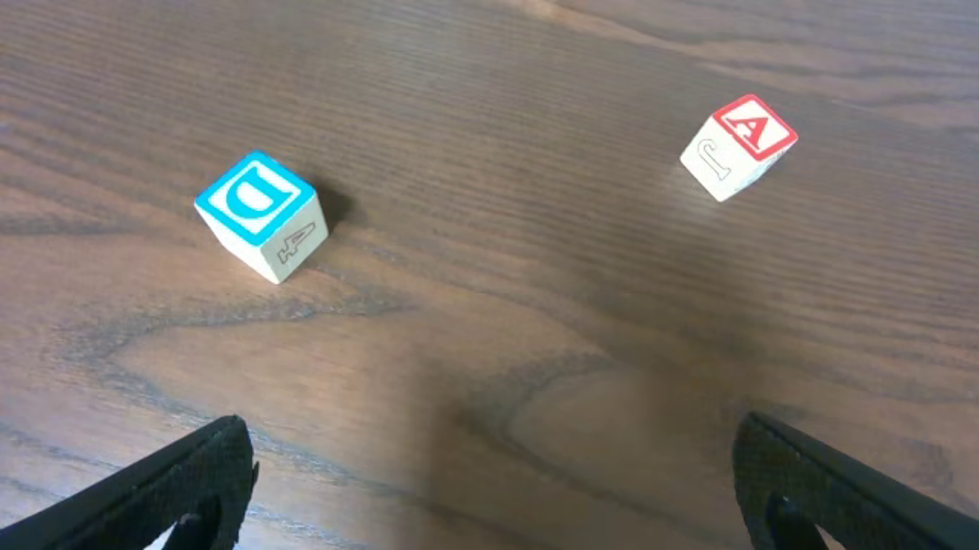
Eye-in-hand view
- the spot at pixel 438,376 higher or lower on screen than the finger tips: Higher.
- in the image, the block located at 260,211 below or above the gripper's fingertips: Above.
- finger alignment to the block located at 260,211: Left 8 centimeters and up 2 centimeters.
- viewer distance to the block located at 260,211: 16 centimeters.
